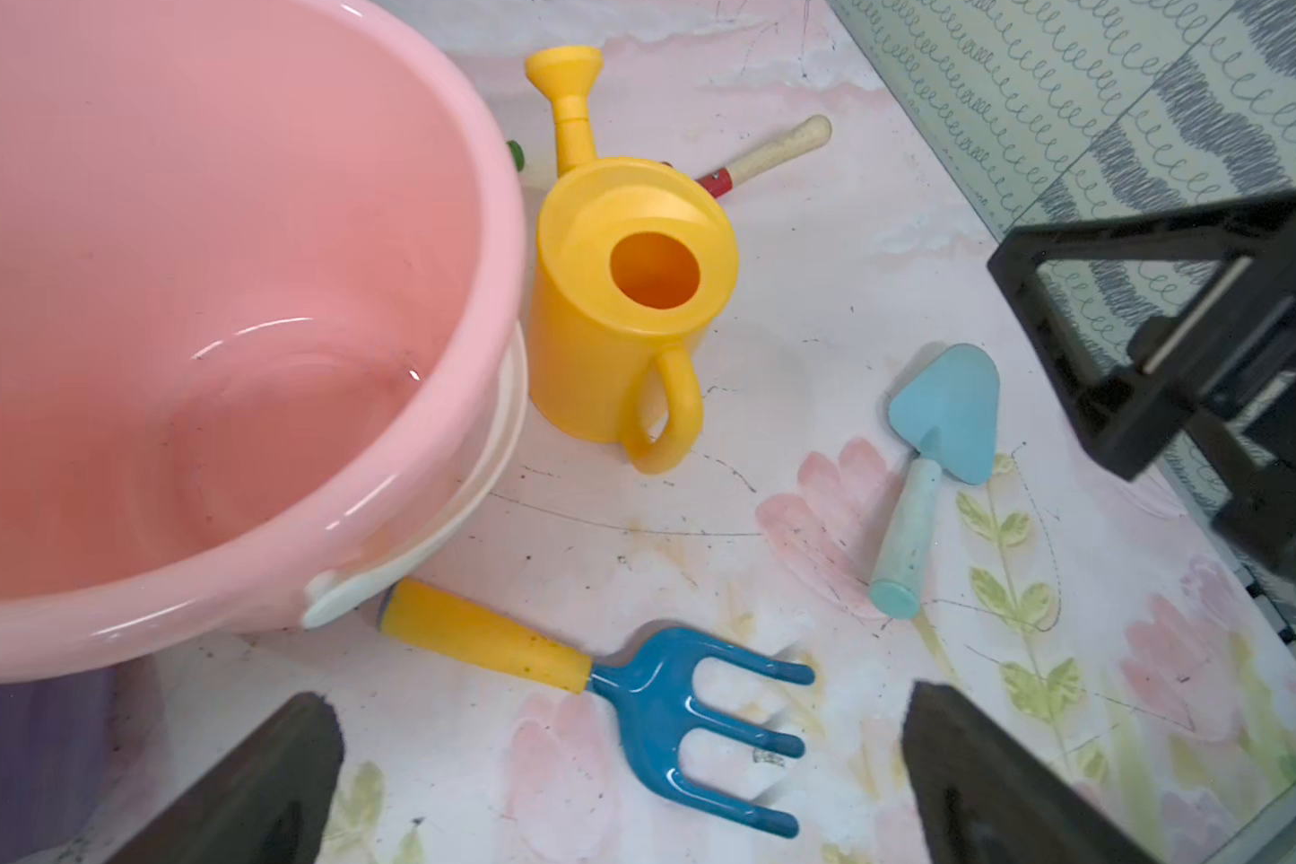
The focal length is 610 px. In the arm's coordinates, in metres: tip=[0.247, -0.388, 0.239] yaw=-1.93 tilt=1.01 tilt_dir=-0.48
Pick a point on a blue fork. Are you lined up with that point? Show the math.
Blue fork: pixel (439, 622)
Going straight down, the gripper lands at: (534, 749)
Gap right in the picture ≈ -0.049 m
Gap up in the picture ≈ 0.048 m
Picture right, in the arm's axes = (cos(yaw), sin(yaw)) = (cos(-1.93), sin(-1.93)) = (-0.352, -0.936)
Picture up, in the arm's axes = (-sin(yaw), cos(yaw)) = (0.936, -0.352)
Move = gap right × picture right + gap up × picture up = -0.049 × (-0.352, -0.936) + 0.048 × (0.936, -0.352) = (0.062, 0.029) m
Goal = tip + move = (0.247, -0.388) + (0.062, 0.029) = (0.309, -0.359) m
Distance to move = √(0.062² + 0.029²) = 0.068 m
Lined up (within 0.02 m)? 0.068 ≥ 0.02, so no
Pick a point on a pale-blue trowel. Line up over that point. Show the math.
Pale-blue trowel: pixel (947, 405)
Going straight down, the gripper lands at: (534, 749)
Gap right in the picture ≈ 0.261 m
Gap up in the picture ≈ 0.189 m
Picture right, in the arm's axes = (cos(yaw), sin(yaw)) = (cos(-1.93), sin(-1.93)) = (-0.352, -0.936)
Picture up, in the arm's axes = (-sin(yaw), cos(yaw)) = (0.936, -0.352)
Move = gap right × picture right + gap up × picture up = 0.261 × (-0.352, -0.936) + 0.189 × (0.936, -0.352) = (0.085, -0.311) m
Goal = tip + move = (0.247, -0.388) + (0.085, -0.311) = (0.332, -0.699) m
Distance to move = √(0.085² + (-0.311)²) = 0.322 m
Already lined up (within 0.02 m)? 0.322 ≥ 0.02, so no
